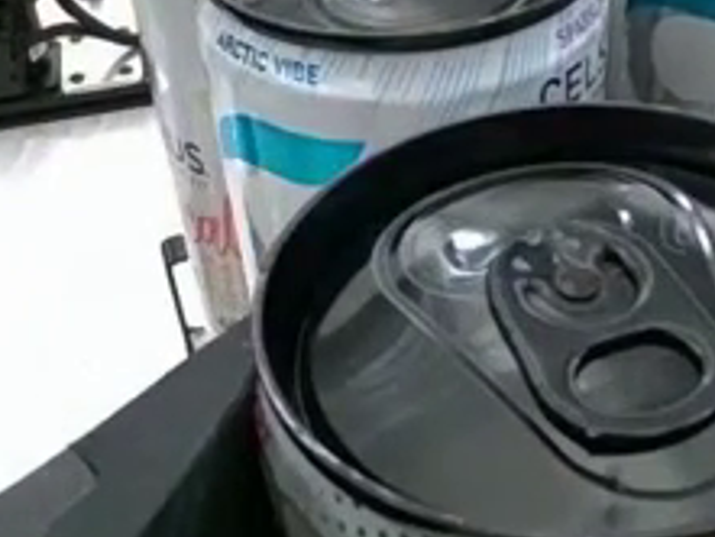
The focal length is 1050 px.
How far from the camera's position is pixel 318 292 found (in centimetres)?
9.6

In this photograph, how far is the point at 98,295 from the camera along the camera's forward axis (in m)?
0.551

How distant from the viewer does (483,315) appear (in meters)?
0.089

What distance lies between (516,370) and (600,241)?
0.051 ft

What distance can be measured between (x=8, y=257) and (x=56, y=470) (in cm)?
53.0

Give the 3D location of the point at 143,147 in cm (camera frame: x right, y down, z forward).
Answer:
(-12.7, -7.5, 65.1)

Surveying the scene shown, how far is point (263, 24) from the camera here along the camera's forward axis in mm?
128

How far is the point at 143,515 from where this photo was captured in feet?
0.226

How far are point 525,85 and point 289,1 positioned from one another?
0.106 ft

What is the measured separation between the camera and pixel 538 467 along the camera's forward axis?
7.9 cm

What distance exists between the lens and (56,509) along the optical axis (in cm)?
7.0

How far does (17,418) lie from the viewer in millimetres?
491

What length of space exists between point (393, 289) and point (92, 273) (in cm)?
49.1

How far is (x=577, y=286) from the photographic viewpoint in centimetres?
8.8

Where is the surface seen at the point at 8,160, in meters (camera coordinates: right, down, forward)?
(-0.207, -0.066, 0.648)

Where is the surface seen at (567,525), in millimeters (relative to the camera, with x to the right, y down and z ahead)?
(15, 18, 75)

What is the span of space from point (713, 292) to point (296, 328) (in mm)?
36

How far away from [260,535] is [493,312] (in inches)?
1.06
